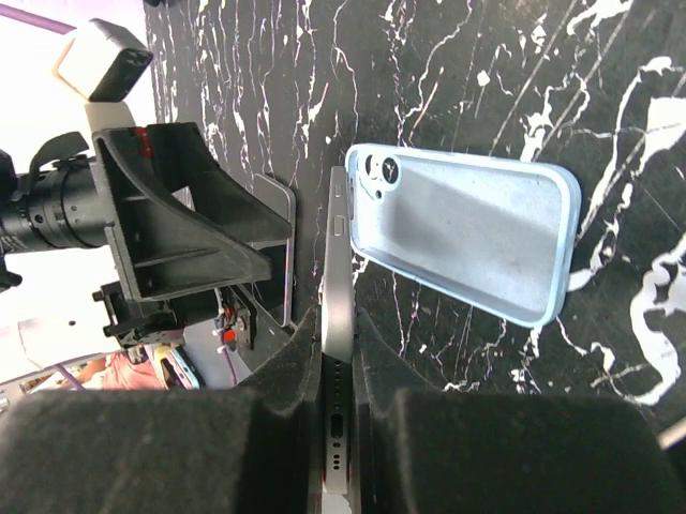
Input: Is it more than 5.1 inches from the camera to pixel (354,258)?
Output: Yep.
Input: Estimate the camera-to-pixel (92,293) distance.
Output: 19.6 inches.
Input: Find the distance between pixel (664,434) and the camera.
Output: 6.7 inches.
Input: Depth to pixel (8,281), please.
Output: 11.7 inches.
